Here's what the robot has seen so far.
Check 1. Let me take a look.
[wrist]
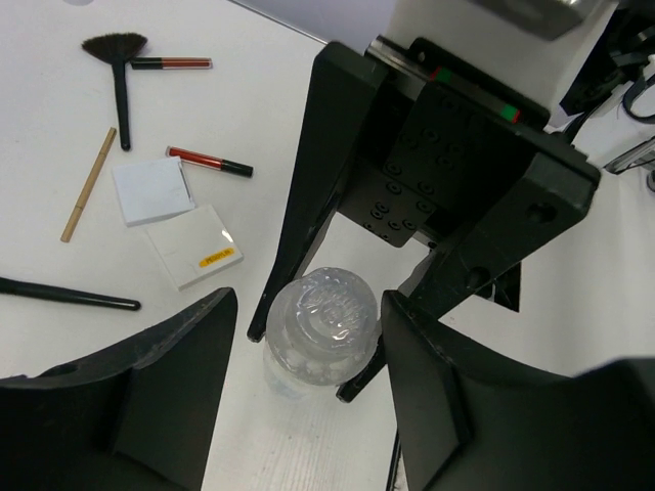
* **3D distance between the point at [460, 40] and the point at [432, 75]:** 12 millimeters
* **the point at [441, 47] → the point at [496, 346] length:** 445 millimeters
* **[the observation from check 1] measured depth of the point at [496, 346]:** 489 millimeters
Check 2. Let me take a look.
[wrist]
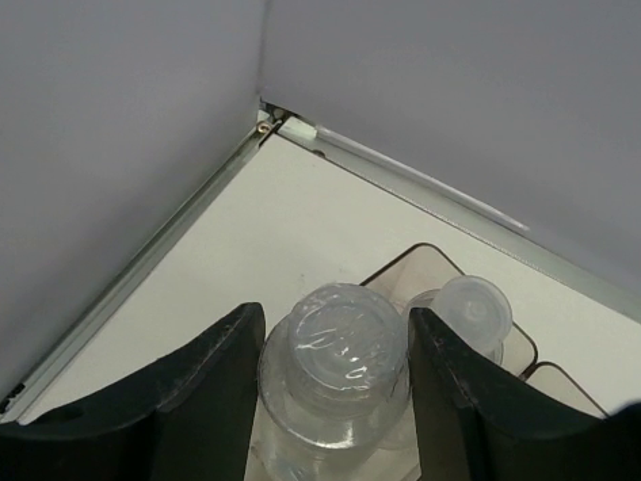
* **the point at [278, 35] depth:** 363 millimeters
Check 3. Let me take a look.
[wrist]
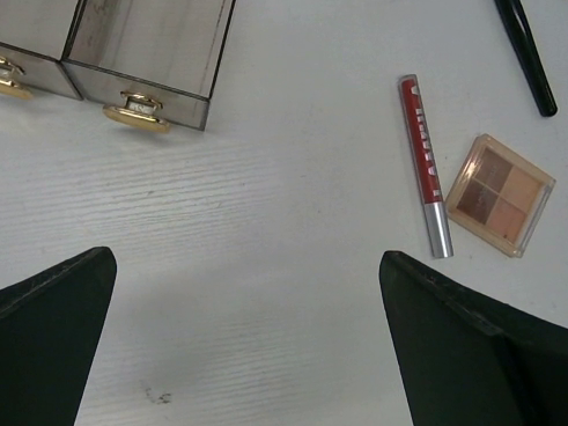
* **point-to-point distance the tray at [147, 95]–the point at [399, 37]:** 194 millimeters
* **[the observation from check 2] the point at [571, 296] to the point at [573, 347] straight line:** 39 millimeters
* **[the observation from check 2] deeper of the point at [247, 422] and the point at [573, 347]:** the point at [573, 347]
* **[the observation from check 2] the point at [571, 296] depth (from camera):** 341 millimeters
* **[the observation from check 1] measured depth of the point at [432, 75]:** 124 millimeters
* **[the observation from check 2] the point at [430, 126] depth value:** 356 millimeters
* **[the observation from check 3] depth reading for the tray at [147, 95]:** 248 millimeters
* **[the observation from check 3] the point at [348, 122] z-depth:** 320 millimeters
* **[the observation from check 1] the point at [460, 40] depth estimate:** 117 millimeters
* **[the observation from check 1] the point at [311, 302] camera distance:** 121 millimeters
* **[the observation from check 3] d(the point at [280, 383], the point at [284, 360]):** 15 millimeters
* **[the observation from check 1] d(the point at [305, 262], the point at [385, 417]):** 313 millimeters
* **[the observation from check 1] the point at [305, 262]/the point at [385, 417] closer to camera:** the point at [305, 262]
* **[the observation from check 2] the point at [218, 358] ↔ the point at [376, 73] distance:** 282 millimeters
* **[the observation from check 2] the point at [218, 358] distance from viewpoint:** 104 millimeters
